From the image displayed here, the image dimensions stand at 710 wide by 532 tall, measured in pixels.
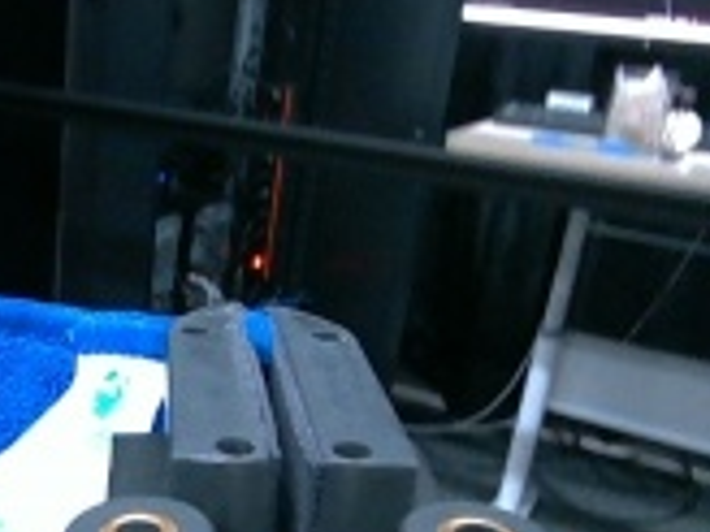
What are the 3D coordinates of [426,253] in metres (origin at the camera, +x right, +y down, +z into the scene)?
(0.146, -0.024, 2.152)

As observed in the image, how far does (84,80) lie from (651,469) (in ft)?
4.601

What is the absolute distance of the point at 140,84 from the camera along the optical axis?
1.609m

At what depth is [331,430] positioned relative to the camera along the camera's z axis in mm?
84

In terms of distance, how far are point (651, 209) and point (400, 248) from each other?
616mm

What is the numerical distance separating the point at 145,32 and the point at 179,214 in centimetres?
46.1

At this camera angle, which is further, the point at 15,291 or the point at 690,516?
the point at 690,516

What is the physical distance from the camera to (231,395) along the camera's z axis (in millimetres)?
93

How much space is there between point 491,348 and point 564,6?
2.606ft

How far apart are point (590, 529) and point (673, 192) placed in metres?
0.932

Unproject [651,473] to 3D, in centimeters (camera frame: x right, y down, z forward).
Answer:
(60.4, 43.9, 207.4)

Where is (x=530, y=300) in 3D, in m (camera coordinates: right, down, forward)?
(0.352, 0.077, 2.065)

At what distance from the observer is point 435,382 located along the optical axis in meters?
2.198

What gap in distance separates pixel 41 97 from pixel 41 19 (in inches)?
8.46

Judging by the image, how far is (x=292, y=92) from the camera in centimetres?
211.8

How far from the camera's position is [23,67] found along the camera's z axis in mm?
1500

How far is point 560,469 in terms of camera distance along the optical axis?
203.2cm

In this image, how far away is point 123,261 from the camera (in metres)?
1.649

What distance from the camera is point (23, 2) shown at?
1.471m

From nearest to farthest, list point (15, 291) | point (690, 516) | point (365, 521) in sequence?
point (365, 521) < point (15, 291) < point (690, 516)

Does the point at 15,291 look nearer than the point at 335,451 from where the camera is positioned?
No

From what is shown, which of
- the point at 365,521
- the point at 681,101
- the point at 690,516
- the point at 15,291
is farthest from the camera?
the point at 690,516

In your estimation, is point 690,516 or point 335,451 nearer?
point 335,451
